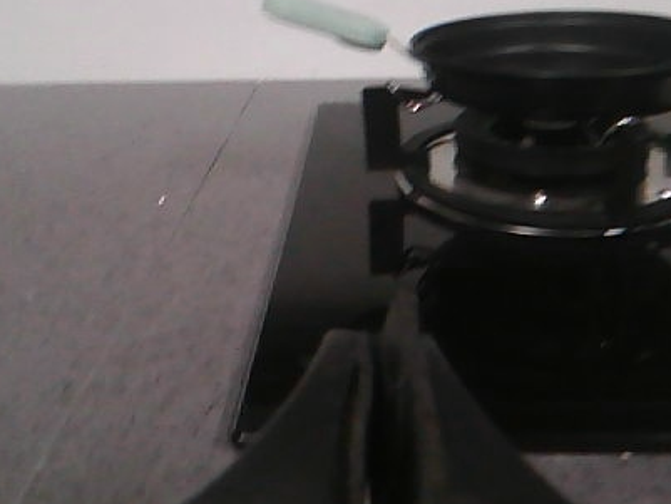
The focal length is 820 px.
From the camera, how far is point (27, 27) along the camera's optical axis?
72.8cm

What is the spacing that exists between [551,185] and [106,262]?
227 millimetres

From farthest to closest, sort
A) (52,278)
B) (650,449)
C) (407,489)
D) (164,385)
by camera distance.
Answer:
(52,278) → (164,385) → (650,449) → (407,489)

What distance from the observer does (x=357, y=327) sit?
0.338 m

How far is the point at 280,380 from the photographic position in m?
0.308

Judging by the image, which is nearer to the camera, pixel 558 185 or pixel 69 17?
pixel 558 185

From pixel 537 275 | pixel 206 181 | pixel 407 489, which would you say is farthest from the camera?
pixel 206 181

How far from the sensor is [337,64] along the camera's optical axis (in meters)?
0.731

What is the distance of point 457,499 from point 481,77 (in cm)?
32.5

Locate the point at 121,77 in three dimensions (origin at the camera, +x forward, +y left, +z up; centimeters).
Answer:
(74.5, 19.2, 15.7)

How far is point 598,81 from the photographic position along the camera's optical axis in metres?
0.357

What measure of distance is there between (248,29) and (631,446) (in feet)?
1.801

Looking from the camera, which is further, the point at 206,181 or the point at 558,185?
the point at 206,181

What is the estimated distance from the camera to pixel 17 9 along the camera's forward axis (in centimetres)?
72.1

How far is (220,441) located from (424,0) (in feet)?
1.691

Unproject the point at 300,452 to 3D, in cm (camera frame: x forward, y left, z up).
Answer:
(8.5, 0.3, -2.0)

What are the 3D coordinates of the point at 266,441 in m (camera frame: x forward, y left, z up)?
(0.089, 0.007, -0.020)

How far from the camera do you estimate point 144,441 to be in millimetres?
286

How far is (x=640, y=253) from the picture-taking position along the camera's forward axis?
1.253ft

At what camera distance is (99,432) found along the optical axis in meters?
0.292

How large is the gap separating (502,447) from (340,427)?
1.8 cm

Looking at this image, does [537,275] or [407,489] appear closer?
[407,489]

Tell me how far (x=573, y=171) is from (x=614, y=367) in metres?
0.137
